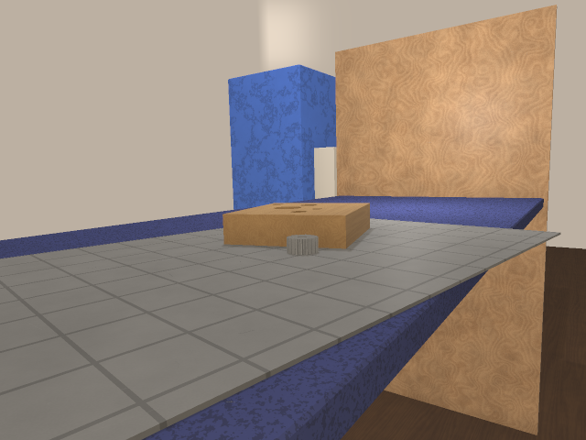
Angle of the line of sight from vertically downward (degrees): 83°
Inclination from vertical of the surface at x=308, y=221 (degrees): 0°
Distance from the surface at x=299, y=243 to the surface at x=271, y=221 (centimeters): 7.0 cm
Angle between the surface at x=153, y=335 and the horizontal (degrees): 0°
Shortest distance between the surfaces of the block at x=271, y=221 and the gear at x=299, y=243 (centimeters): 0.9 cm
